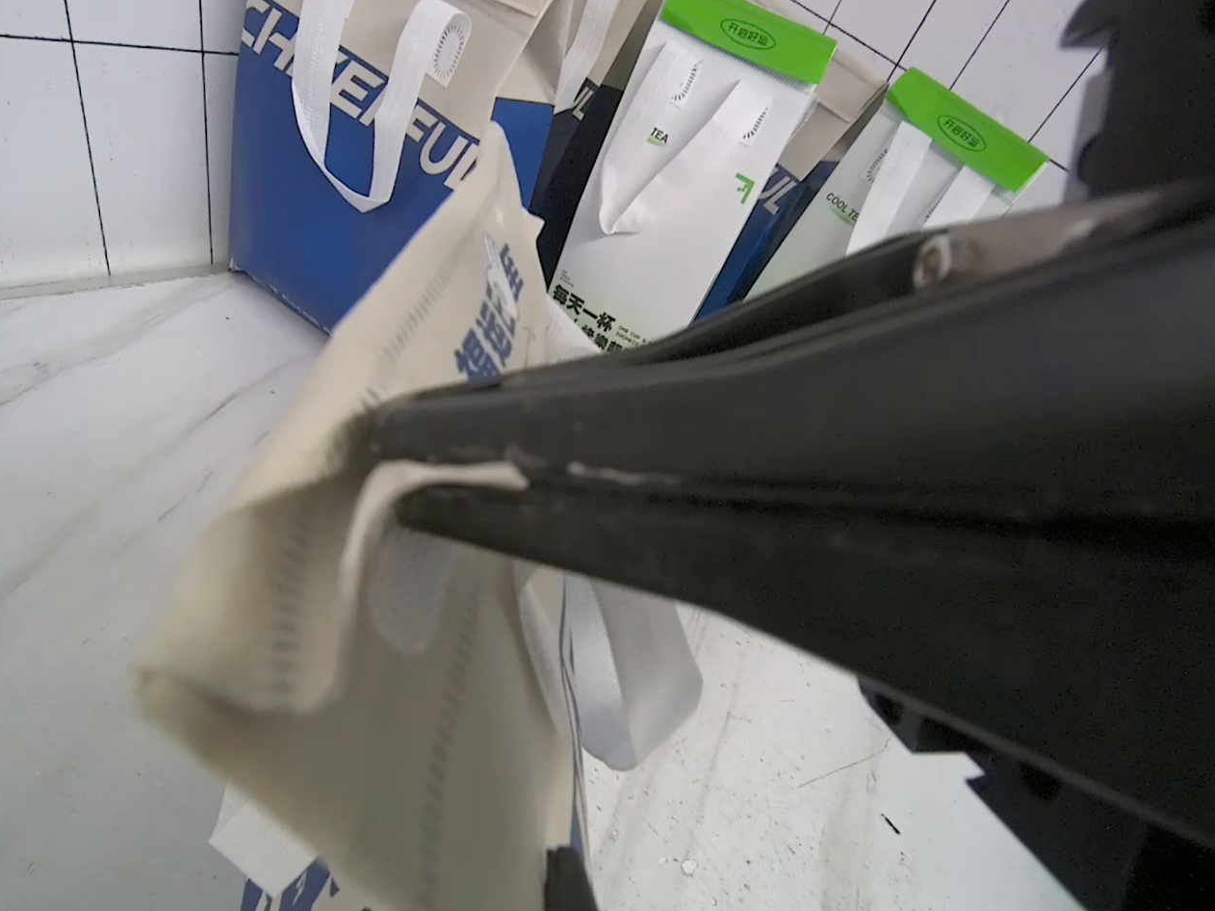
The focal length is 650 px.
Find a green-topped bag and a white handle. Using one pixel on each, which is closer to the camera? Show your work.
Green-topped bag: pixel (729, 67), depth ≈ 44.7 cm
White handle: pixel (433, 36), depth ≈ 36.4 cm
Compare the depths: 36.4 < 44.7
Answer: white handle
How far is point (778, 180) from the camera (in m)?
0.540
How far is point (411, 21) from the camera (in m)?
0.366
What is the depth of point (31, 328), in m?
0.407
